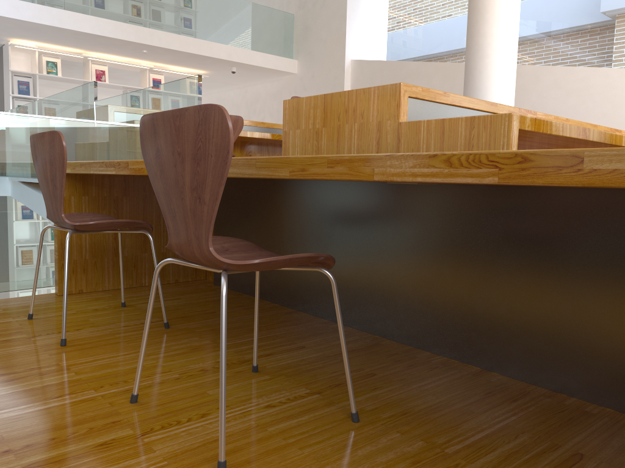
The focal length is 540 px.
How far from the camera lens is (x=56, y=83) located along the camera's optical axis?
424 inches

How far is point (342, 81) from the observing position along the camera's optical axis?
325 inches

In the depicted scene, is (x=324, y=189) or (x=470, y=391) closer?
(x=470, y=391)

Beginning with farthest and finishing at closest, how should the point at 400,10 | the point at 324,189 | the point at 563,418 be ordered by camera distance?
1. the point at 400,10
2. the point at 324,189
3. the point at 563,418

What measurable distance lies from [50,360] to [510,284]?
1.37 m

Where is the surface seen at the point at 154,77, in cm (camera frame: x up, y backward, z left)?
(254, -877, 257)

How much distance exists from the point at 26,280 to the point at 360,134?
161 cm

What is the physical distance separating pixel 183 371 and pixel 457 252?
2.96ft

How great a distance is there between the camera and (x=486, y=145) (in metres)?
1.85

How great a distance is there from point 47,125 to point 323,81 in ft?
21.6

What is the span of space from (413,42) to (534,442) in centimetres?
727

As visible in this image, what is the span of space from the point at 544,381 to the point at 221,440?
94 centimetres

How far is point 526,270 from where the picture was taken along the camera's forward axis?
60.0 inches

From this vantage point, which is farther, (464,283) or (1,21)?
(1,21)

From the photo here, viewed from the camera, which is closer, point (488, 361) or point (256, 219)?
point (488, 361)

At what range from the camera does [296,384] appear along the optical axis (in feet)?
4.85

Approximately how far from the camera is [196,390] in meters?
1.42

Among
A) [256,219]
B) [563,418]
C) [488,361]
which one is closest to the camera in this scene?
[563,418]

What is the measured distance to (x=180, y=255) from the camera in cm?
121

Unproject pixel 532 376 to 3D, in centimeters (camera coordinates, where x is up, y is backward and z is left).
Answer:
(-40, -152, -62)

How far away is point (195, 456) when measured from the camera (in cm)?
108

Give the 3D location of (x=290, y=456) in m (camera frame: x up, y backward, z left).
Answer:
(-0.45, -1.09, 0.04)

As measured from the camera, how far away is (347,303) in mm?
2076
